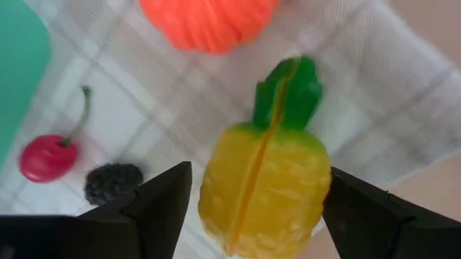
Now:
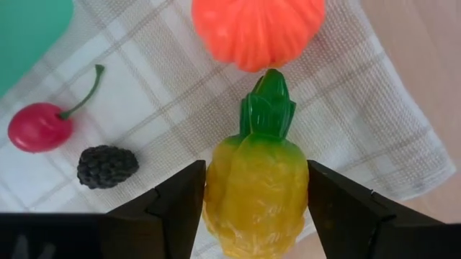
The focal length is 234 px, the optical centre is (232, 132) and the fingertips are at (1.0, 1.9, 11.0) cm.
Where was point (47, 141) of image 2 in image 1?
[56, 169]
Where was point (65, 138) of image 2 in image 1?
[72, 163]
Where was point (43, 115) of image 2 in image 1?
[46, 147]
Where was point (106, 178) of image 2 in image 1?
[111, 195]
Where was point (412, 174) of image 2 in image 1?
[441, 129]
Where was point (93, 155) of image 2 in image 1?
[96, 175]
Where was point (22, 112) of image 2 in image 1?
[28, 148]
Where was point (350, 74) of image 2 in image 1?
[337, 28]
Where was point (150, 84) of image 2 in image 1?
[134, 93]
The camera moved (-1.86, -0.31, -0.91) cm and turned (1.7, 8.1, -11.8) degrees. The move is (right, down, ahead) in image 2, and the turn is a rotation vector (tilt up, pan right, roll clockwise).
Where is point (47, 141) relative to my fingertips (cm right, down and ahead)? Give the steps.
In image 1: (56, 169)
Lens distortion: small
Corrected for the turn = (56, 169) rotated by (-1.7, -8.1, 11.8) degrees = (-8, 136)
Disparity in x = -8 - 47 = -55 px
Pixels from centre = -8 - 232 = -240 px
Depth = (focal length * move right - pixels from centre * move ahead) / disparity = (234 * (-1.86) - (-240) * (-0.91)) / (-55) = (-435.24 - 218.4) / (-55) = -653.64 / (-55) = 11.9 cm
Right of the camera = (x - centre x) * depth / focal length = (47 - 232) * 11.9 / 234 = -9.4 cm
Down from the camera = (y - centre y) * depth / focal length = (141 - 132) * 11.9 / 234 = 0.5 cm
From the fingertips = (right, down, depth) - fingertips = (-9.4, 0.5, 11.9) - (1.0, 1.9, 11.0) = (-10.4, -1.4, 0.9) cm
Between the fingers? no
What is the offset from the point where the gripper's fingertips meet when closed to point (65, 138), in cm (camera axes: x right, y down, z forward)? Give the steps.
In image 1: (72, 163)
Lens distortion: small
Corrected for the turn = (72, 163) rotated by (-1.7, -8.1, 11.8) degrees = (13, 133)
Disparity in x = 13 - 65 = -52 px
Pixels from centre = 13 - 232 = -219 px
Depth = (focal length * move right - pixels from centre * move ahead) / disparity = (234 * (-1.86) - (-219) * (-0.91)) / (-52) = (-435.24 - 199.29) / (-52) = -634.53 / (-52) = 12.2 cm
Right of the camera = (x - centre x) * depth / focal length = (65 - 232) * 12.2 / 234 = -8.7 cm
Down from the camera = (y - centre y) * depth / focal length = (138 - 132) * 12.2 / 234 = 0.3 cm
From the fingertips = (right, down, depth) - fingertips = (-8.7, 0.3, 12.2) - (1.0, 1.9, 11.0) = (-9.7, -1.6, 1.2) cm
Between the fingers? no
